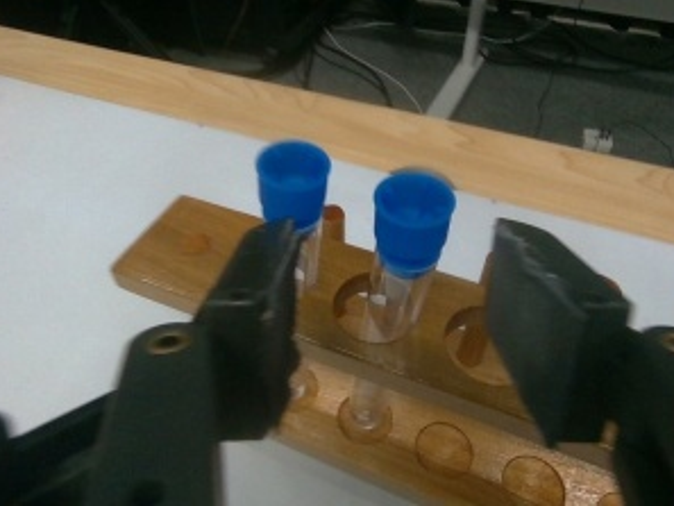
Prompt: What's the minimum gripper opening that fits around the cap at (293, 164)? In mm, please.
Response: 14

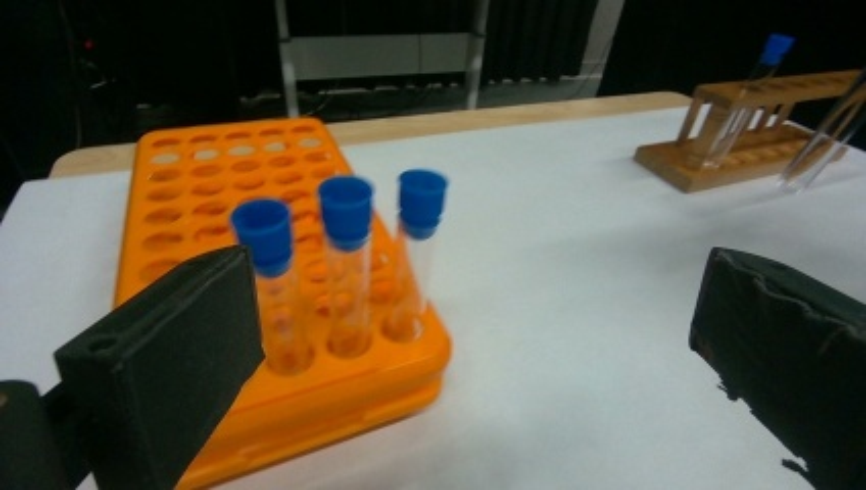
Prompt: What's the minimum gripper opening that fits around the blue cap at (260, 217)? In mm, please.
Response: 13

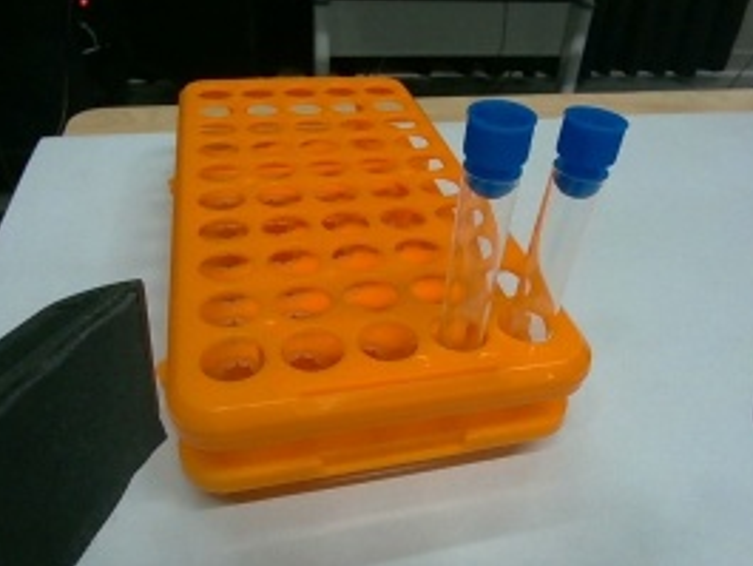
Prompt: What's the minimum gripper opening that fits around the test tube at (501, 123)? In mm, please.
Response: 14

